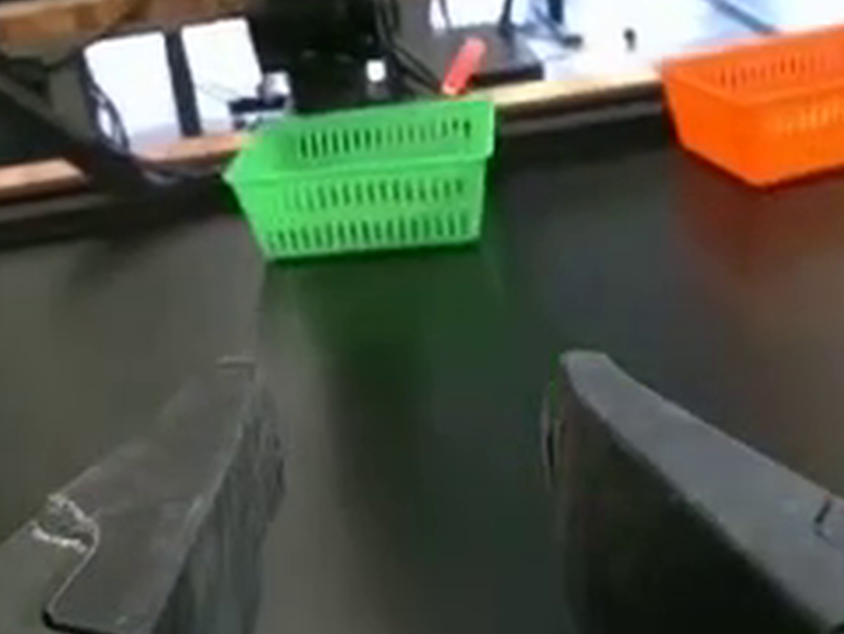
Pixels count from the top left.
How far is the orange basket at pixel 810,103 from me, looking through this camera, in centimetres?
It's roughly 64.5 cm from the lens.
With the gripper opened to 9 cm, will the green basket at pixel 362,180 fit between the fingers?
No
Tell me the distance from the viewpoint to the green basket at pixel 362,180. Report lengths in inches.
It's about 24.8 in away.
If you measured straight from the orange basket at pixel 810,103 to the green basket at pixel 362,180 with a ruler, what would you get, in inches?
Close to 10.1 in.
